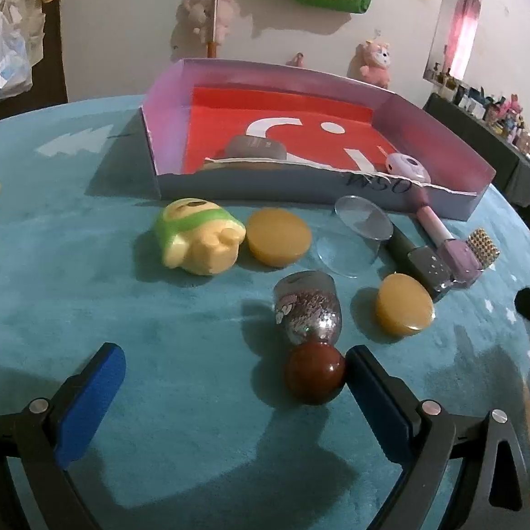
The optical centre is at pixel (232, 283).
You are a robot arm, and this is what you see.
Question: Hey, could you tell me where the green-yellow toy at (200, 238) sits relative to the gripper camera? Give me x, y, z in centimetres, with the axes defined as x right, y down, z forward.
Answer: (-1.4, -1.4, 12.7)

